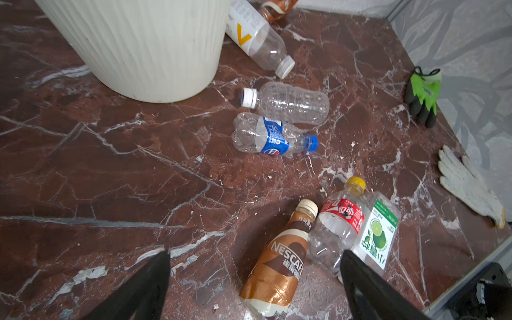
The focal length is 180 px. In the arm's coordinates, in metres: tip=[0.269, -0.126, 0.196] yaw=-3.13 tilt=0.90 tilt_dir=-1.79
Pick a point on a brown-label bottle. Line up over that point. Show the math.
Brown-label bottle: pixel (279, 257)
Going straight down, the gripper lands at: (216, 248)
Error right in the image ≈ 0.074 m
Error up in the image ≈ -0.009 m
Image right, in the arm's axes = (cos(yaw), sin(yaw)) = (cos(-3.13), sin(-3.13)) = (-1.000, -0.012)
Image up, in the arm's axes = (-sin(yaw), cos(yaw)) = (0.012, -1.000)
Move = error right × image right + error up × image up = 0.074 × (-1.000, -0.012) + (-0.009) × (0.012, -1.000) = (-0.074, 0.008) m
Goal = tip + move = (0.269, -0.126) + (-0.074, 0.008) = (0.195, -0.118) m
Distance to move = √((-0.074)² + 0.008²) = 0.074 m
Lined up to begin with (within 0.02 m)? 0.074 ≥ 0.02, so no
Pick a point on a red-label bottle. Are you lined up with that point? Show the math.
Red-label bottle: pixel (338, 230)
Going straight down, the gripper lands at: (216, 248)
Error right in the image ≈ 0.168 m
Error up in the image ≈ 0.022 m
Image right, in the arm's axes = (cos(yaw), sin(yaw)) = (cos(-3.13), sin(-3.13)) = (-1.000, -0.012)
Image up, in the arm's axes = (-sin(yaw), cos(yaw)) = (0.012, -1.000)
Move = error right × image right + error up × image up = 0.168 × (-1.000, -0.012) + 0.022 × (0.012, -1.000) = (-0.168, -0.024) m
Goal = tip + move = (0.269, -0.126) + (-0.168, -0.024) = (0.101, -0.150) m
Distance to move = √((-0.168)² + (-0.024)²) = 0.170 m
Lined up (within 0.02 m)? 0.170 ≥ 0.02, so no
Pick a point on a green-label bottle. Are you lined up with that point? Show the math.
Green-label bottle: pixel (379, 232)
Going straight down, the gripper lands at: (216, 248)
Error right in the image ≈ 0.262 m
Error up in the image ≈ 0.019 m
Image right, in the arm's axes = (cos(yaw), sin(yaw)) = (cos(-3.13), sin(-3.13)) = (-1.000, -0.012)
Image up, in the arm's axes = (-sin(yaw), cos(yaw)) = (0.012, -1.000)
Move = error right × image right + error up × image up = 0.262 × (-1.000, -0.012) + 0.019 × (0.012, -1.000) = (-0.262, -0.022) m
Goal = tip + move = (0.269, -0.126) + (-0.262, -0.022) = (0.007, -0.148) m
Distance to move = √((-0.262)² + (-0.022)²) = 0.263 m
Lined up (within 0.02 m)? 0.263 ≥ 0.02, so no
